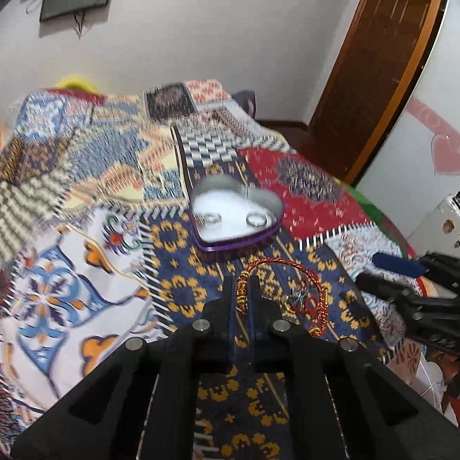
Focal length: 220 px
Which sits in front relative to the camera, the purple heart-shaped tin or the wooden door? The purple heart-shaped tin.
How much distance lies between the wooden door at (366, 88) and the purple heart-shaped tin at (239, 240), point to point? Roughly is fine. 183 centimetres.
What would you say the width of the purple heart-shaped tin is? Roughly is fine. 10 centimetres.
